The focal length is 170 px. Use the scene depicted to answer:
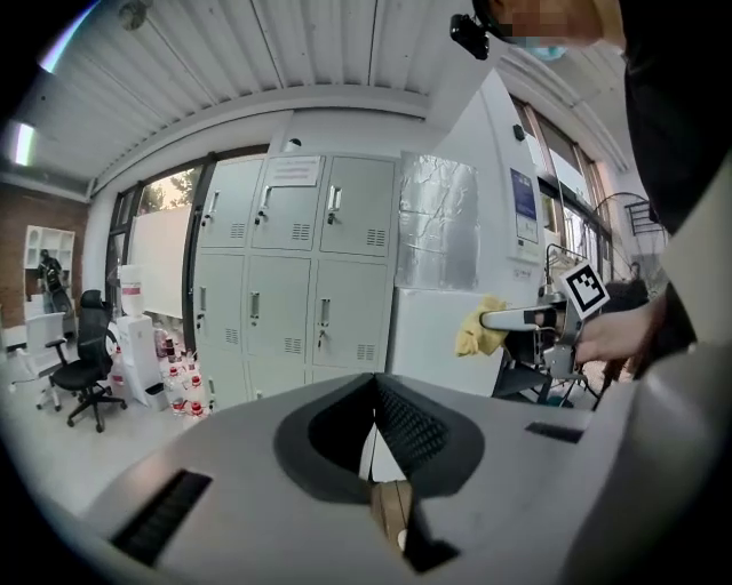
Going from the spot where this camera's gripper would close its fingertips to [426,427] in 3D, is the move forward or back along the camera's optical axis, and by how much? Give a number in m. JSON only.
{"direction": "back", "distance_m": 0.050}

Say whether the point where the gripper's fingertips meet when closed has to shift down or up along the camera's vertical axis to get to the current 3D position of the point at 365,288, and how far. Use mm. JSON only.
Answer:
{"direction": "up", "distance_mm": 64}

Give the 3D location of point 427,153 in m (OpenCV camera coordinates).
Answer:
(0.448, -1.067, 1.091)

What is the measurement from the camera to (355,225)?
0.641 meters

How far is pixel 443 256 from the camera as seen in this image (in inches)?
29.51

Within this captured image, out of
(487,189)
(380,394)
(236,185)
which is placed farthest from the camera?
(487,189)

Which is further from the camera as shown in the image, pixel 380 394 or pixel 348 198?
pixel 348 198

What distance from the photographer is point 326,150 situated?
1054mm

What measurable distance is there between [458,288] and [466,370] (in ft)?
1.235

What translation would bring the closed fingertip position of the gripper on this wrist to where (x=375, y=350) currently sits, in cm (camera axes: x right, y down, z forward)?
(1.8, 18.2, 55.8)

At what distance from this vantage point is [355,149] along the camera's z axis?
3.487 ft

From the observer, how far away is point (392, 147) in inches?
42.32

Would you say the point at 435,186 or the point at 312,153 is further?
the point at 435,186

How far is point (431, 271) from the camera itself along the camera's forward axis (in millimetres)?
749

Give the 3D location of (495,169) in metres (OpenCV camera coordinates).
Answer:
(1.110, -1.071, 1.125)

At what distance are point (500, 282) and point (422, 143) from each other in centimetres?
126.6

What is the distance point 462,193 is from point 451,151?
2.523 feet

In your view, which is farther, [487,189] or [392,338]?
[487,189]

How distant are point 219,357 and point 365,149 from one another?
1.581 metres

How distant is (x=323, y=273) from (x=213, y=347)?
2.113 feet

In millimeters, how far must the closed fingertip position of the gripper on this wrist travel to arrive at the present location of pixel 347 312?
552

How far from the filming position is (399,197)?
64.7cm

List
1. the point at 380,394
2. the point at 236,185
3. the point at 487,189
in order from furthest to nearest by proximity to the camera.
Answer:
the point at 487,189
the point at 236,185
the point at 380,394

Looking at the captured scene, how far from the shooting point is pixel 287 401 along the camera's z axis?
0.233 ft

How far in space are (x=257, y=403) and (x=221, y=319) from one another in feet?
2.687

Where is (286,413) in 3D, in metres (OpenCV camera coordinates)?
(-0.035, 0.052, 0.061)

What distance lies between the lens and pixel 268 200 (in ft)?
2.008
